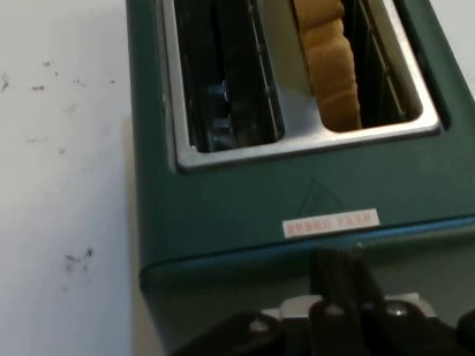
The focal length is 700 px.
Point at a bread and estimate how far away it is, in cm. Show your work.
Pixel: (318, 20)
Opposite edges: (295, 15), (342, 3)
Size in pixels = sqrt((342 - 295)^2 + (15 - 3)^2) = 49 px
Actual size ≈ 1.7 cm
Depth = focal length * actual size / size in pixels = 700 * 1.7 / 49 = 24.3 cm
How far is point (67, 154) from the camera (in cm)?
48.0
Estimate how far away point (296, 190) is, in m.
0.24
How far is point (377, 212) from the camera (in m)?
0.23
